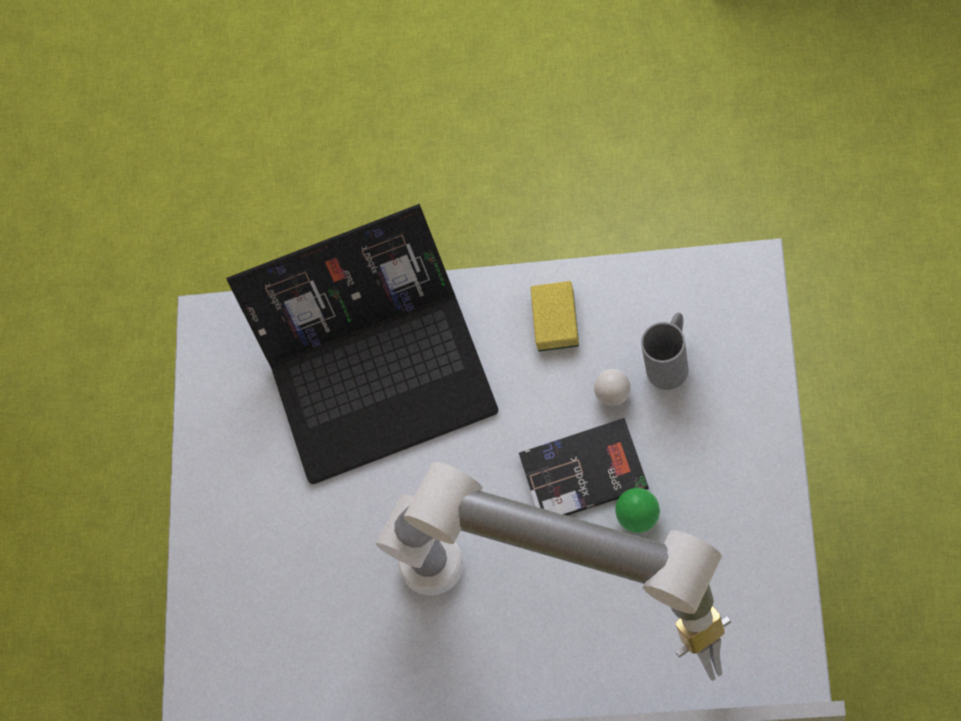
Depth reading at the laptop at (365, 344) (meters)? 2.89
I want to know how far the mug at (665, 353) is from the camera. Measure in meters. 2.81
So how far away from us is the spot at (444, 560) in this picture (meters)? 2.69
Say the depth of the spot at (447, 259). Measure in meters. 3.69
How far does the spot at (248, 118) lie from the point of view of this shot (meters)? 3.90
